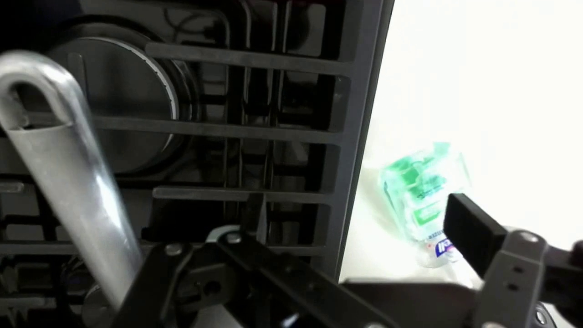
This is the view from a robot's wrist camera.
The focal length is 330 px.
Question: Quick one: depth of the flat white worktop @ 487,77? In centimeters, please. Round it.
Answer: 29

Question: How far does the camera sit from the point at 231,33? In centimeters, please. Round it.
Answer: 26

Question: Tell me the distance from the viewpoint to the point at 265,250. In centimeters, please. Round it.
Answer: 11

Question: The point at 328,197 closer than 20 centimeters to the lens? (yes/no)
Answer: No.

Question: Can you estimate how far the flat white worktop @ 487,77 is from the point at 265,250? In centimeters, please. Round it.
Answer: 28

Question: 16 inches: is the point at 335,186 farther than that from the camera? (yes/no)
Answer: No.

